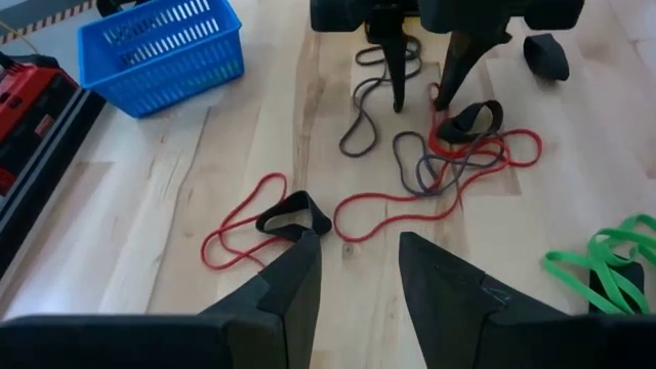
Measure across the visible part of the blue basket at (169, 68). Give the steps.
Actual span ≈ 15.0 cm
Edge pixels: (81, 83), (240, 22)
Apparent span = sqrt((240 - 81)^2 + (83 - 22)^2) = 170 px
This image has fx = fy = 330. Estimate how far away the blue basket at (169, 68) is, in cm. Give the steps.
Depth = focal length * actual span / apparent span = 330 * 15.0 / 170 = 29.1 cm
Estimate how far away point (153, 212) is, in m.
0.28
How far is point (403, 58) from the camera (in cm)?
25.5
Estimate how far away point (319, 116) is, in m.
0.31
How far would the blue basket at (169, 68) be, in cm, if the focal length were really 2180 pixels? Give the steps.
Depth = focal length * actual span / apparent span = 2180 * 15.0 / 170 = 192.4 cm
